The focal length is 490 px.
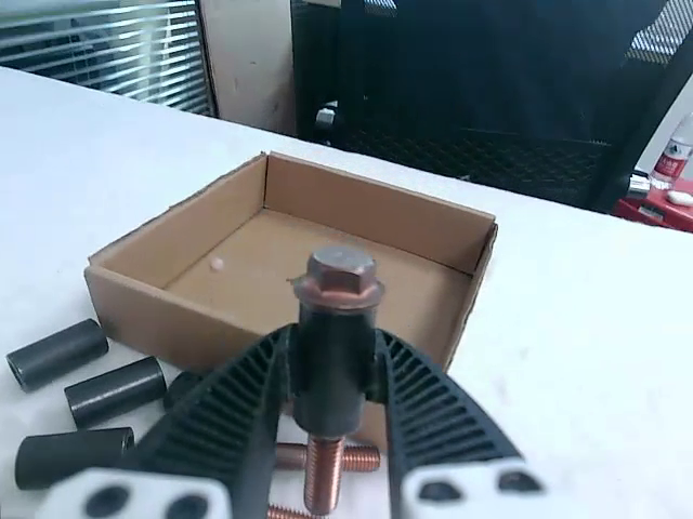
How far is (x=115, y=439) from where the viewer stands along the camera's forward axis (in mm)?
179

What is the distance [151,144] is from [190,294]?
23.2 centimetres

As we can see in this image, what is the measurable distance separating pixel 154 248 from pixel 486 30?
505 mm

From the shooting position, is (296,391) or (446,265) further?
(446,265)

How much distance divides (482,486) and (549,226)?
35.1 centimetres

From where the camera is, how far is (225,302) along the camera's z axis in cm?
26.4

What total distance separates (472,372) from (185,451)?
0.617 feet

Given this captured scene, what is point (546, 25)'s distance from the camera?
57.4 centimetres

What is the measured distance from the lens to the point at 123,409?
0.650ft

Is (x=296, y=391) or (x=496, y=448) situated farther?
(x=296, y=391)

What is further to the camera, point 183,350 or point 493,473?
point 183,350

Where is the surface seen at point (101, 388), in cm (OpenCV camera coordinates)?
(-10.2, 5.1, 19.5)

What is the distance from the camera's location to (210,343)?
0.674ft

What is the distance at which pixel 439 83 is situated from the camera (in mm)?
635

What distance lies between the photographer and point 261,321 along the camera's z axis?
0.255 metres

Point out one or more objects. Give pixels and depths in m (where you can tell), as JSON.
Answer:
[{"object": "black sleeve", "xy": [330, 373], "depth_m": 0.121}, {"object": "cardboard box", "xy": [142, 283]}, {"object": "bolt", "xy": [341, 283], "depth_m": 0.115}]

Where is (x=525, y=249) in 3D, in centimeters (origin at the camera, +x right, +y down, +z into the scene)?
(12.4, -0.8, 35.8)

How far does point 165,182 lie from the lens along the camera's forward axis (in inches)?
15.05
